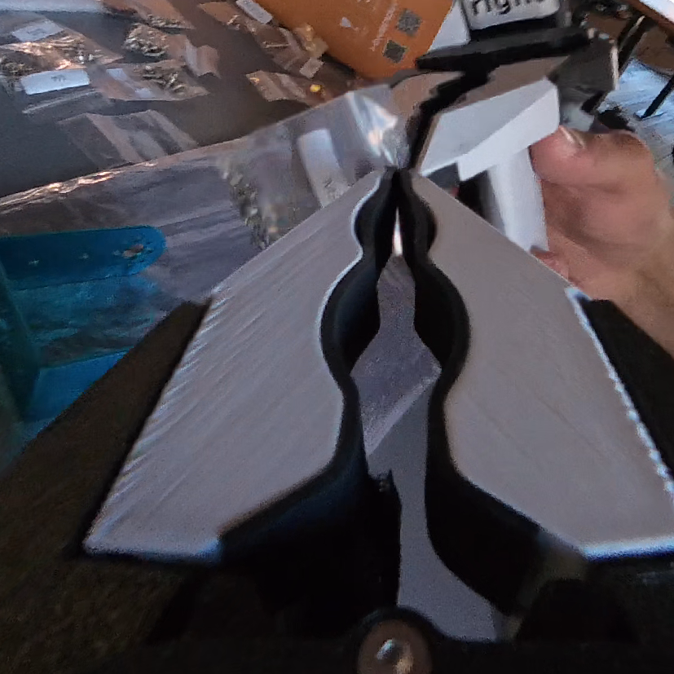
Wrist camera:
the camera and the point at (x=454, y=18) less than 9 in apart? (Y/N)
Answer:
N.
Find which of the point at (x=433, y=601) and the point at (x=667, y=344) lies farther from the camera. Use a full sentence.
Answer:
Measured from the camera, the farther of the point at (x=433, y=601) and the point at (x=667, y=344) is the point at (x=667, y=344).
What's the 3D distance the point at (x=384, y=431) to the point at (x=454, y=18)? Use a full sentence.
Answer:
The straight-line distance between the point at (x=384, y=431) and the point at (x=454, y=18) is 13.9 in.
Tell me if the point at (x=280, y=88) is farther away than the point at (x=384, y=431). (Y/N)
Answer:
Y.
